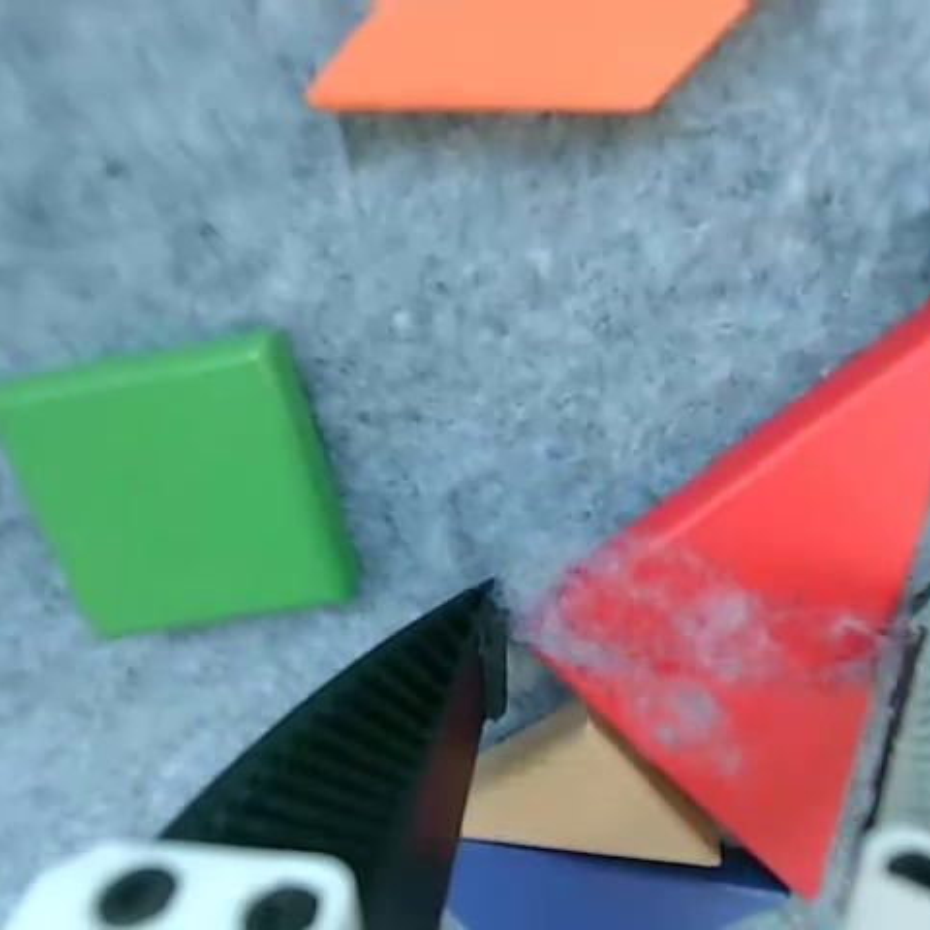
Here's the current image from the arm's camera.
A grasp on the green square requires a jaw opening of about 35 millimeters.
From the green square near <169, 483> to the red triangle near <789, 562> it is 75 millimeters.
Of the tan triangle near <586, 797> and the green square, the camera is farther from the tan triangle.
